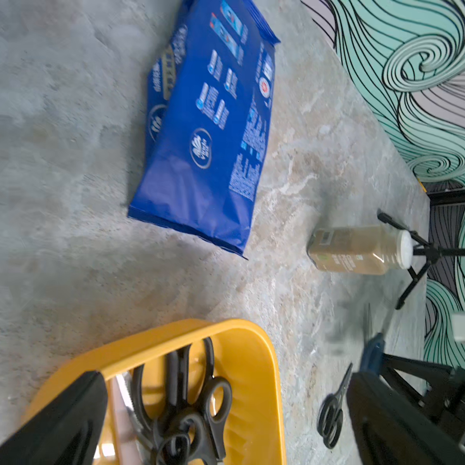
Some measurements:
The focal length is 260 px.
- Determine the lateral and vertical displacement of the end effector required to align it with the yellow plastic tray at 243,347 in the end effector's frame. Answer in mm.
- 13 mm right; 79 mm down.
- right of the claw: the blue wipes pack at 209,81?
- Nope.
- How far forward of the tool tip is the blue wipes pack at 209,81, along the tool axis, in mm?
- 163 mm.
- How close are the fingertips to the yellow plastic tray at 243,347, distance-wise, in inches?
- 4.6 in.
